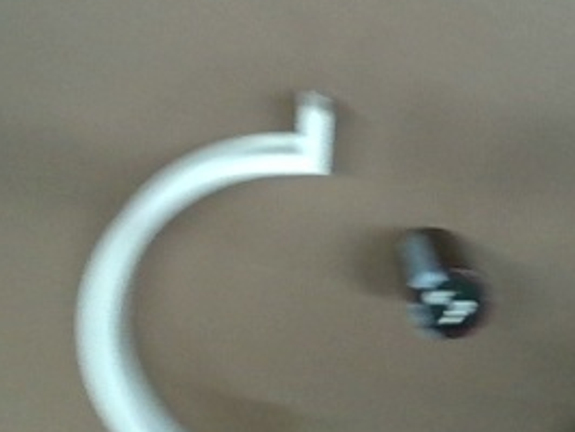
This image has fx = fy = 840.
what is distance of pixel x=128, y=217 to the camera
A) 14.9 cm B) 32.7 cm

B) 32.7 cm

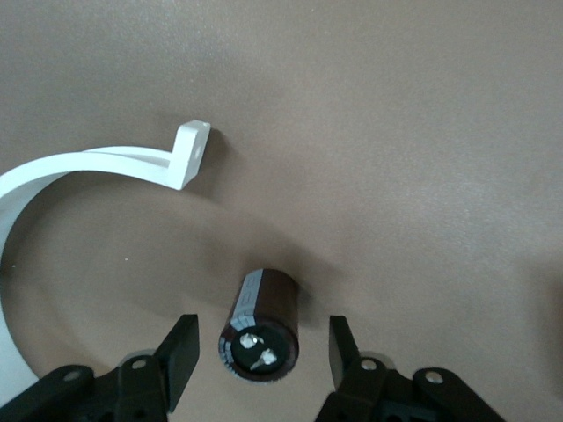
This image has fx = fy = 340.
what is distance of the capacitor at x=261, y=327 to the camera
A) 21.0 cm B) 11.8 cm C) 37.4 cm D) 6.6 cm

B) 11.8 cm

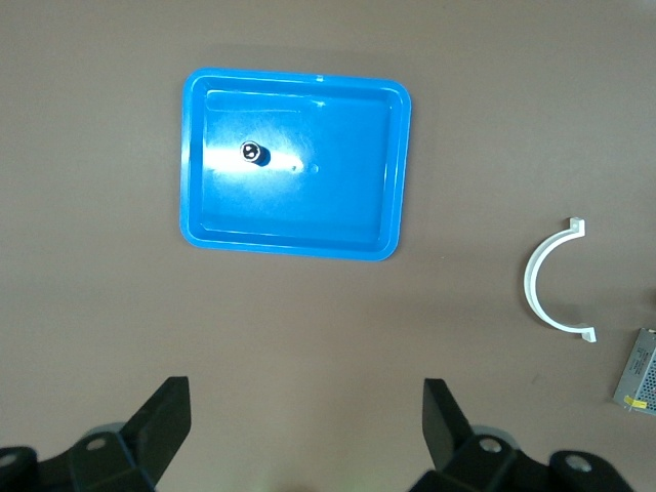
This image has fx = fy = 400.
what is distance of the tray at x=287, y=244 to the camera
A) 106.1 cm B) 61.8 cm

B) 61.8 cm

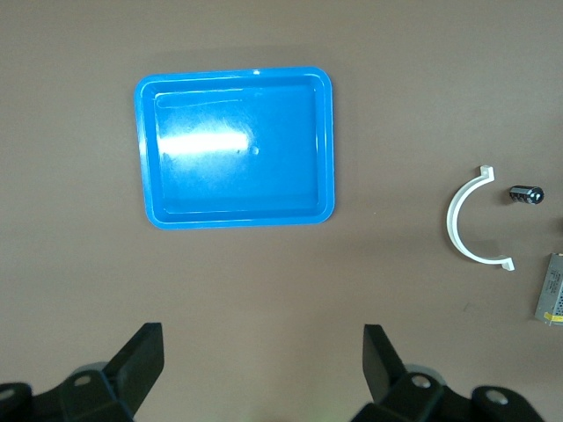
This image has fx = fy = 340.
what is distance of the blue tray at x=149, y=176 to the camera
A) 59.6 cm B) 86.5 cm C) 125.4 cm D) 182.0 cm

A) 59.6 cm

